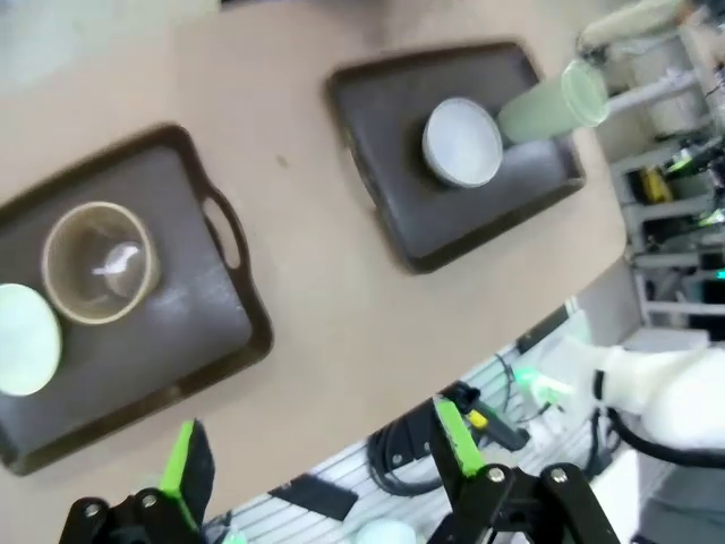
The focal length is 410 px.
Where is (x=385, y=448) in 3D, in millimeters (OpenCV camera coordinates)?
(54, 283, 653)

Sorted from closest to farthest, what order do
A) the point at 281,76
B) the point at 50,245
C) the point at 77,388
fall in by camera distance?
the point at 50,245
the point at 77,388
the point at 281,76

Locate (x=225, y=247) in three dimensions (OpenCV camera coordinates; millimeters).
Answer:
(-144, -36, 447)

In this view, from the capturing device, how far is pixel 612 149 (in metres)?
1.91

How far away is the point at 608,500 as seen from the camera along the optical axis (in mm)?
796

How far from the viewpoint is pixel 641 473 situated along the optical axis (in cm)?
212.0

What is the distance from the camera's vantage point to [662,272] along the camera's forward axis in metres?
2.19

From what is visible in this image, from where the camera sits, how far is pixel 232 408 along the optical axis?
17.64 inches

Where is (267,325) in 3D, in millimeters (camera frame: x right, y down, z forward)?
(-95, 51, 446)

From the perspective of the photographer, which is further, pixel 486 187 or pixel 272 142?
pixel 486 187

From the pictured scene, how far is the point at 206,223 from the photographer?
17.29 inches

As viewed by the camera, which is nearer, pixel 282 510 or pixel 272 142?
pixel 272 142

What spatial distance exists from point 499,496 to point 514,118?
1.852 ft

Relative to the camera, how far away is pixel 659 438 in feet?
1.45

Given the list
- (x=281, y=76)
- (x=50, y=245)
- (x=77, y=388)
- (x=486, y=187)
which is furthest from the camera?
(x=486, y=187)

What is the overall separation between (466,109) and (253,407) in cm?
46.1

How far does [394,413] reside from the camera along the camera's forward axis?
0.52 meters

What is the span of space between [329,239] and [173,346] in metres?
0.22

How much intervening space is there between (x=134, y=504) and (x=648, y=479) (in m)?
3.31

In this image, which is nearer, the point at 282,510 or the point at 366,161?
the point at 366,161

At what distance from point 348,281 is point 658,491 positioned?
328.9cm

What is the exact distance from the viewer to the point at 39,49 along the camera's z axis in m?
0.36

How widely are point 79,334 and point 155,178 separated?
0.20m
